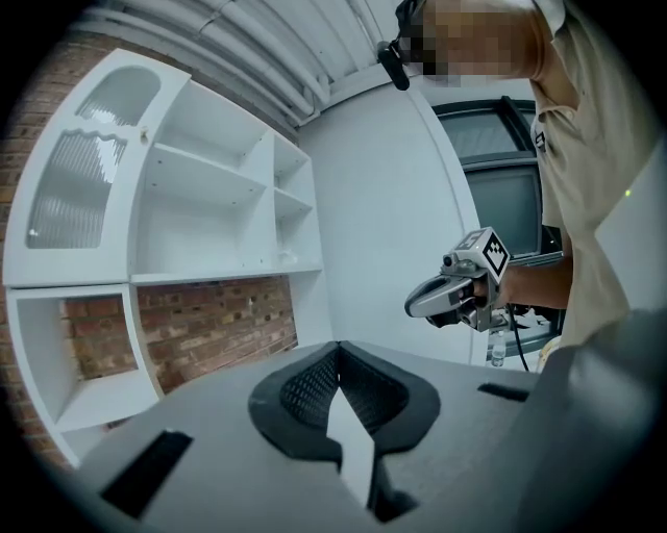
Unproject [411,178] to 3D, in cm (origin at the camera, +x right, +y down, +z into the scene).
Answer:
(48.6, -55.6, 87.8)

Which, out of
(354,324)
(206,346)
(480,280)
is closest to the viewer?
(480,280)

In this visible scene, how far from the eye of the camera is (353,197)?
1.057 m

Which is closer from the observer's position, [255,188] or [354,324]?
[255,188]

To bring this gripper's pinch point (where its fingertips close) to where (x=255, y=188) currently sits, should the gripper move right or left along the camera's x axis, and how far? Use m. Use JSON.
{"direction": "left", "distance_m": 0.317}

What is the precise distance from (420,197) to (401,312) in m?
0.727

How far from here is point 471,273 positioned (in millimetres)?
193

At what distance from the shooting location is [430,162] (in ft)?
2.673

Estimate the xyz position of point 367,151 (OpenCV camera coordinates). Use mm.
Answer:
(238, -847, 1010)

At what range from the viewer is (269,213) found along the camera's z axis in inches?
21.50

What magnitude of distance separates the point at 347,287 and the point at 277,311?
0.484 meters

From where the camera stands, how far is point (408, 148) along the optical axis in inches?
34.51

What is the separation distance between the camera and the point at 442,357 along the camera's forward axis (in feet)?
2.566

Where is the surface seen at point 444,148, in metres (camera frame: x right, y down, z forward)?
(0.713, -0.764, 0.762)

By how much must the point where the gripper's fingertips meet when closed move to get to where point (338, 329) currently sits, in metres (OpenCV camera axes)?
(0.013, 0.422, 0.993)

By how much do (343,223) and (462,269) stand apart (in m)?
0.941

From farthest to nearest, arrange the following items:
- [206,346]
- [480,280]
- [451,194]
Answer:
[451,194]
[206,346]
[480,280]

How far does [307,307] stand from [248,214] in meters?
0.558

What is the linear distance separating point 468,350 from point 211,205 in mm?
1551

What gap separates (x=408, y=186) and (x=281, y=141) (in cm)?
77.9

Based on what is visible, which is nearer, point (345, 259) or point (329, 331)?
point (329, 331)

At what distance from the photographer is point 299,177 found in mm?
855

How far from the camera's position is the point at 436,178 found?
80.7cm

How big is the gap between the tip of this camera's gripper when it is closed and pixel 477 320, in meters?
0.244

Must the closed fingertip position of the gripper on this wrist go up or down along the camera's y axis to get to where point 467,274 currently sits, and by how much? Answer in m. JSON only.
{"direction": "up", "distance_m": 0.039}

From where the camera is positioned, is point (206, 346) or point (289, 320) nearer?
point (206, 346)

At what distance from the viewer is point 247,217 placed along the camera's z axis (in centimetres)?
59.5
